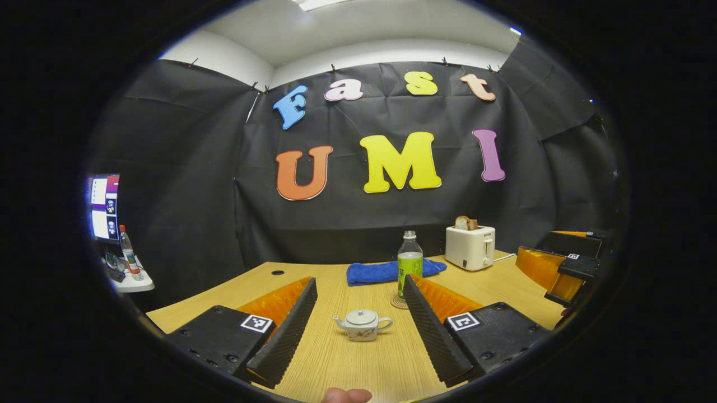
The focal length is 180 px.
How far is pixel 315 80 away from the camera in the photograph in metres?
0.854

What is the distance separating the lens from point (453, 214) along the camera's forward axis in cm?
70.4

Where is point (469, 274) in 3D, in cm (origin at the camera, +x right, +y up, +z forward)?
(36.4, -25.2, 46.4)

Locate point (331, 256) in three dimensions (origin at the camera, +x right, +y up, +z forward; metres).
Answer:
(-0.122, -0.256, 0.774)

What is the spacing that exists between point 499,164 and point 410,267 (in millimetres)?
746

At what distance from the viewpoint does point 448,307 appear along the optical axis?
0.086m

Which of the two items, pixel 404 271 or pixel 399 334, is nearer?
pixel 399 334

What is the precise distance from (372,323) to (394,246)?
0.527 metres

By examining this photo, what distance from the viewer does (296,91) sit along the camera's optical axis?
866 millimetres

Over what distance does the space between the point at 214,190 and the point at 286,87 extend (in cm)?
87.5

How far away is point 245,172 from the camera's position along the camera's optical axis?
0.813 m

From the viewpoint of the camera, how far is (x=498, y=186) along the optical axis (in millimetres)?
647

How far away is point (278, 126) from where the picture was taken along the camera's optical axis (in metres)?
0.862

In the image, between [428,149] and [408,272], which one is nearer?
[408,272]

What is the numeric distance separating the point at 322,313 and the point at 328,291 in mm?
123

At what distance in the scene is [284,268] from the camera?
2.257 feet

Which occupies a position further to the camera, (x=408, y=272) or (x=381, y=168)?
(x=381, y=168)

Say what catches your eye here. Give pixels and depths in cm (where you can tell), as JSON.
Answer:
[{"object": "wood-grain desk", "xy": [358, 364]}, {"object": "lidded ceramic teapot", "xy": [362, 325], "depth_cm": 22.8}]
